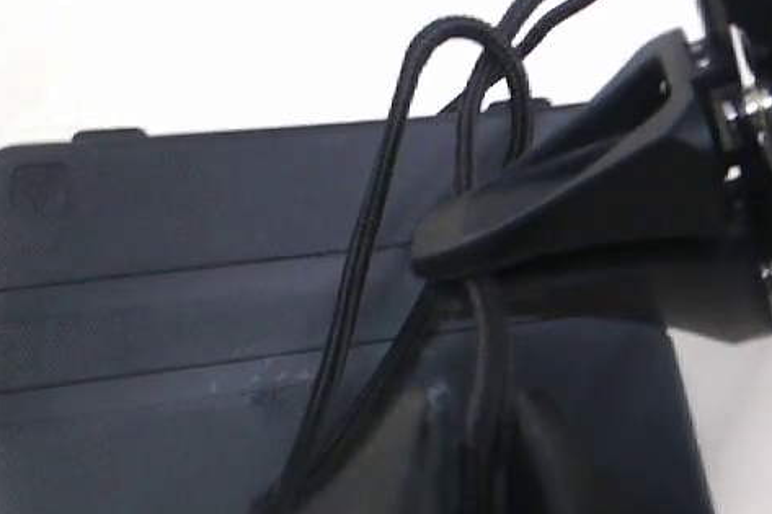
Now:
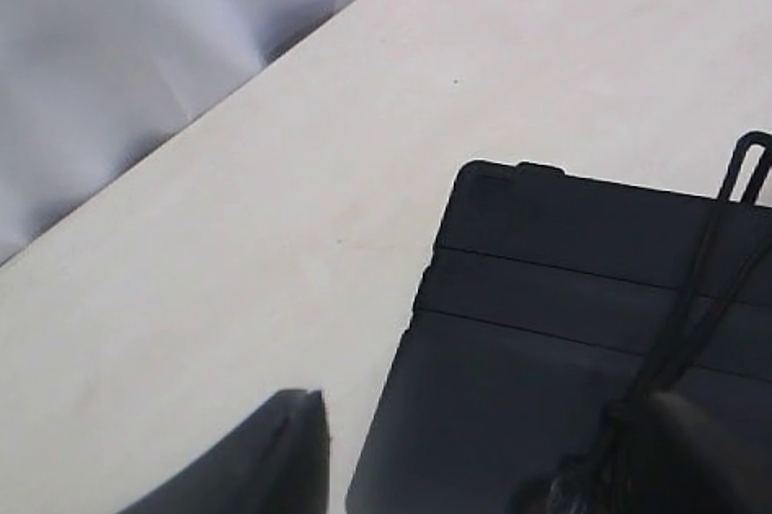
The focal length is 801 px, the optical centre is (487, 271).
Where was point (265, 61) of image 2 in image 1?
out of view
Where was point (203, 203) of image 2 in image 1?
out of view
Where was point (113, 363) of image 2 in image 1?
out of view
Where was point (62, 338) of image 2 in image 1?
out of view
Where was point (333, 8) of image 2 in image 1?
out of view
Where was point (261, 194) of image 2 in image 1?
out of view
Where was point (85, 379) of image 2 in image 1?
out of view
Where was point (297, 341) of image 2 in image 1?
out of view
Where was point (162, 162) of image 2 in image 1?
out of view
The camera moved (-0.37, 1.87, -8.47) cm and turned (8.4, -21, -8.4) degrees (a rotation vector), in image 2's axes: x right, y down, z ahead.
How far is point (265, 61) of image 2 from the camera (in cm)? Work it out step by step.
In image 1: out of view, so can't triangulate
Depth ~ 59.8 cm
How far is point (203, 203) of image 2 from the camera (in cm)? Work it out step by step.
In image 1: out of view, so can't triangulate
Depth ~ 54.7 cm
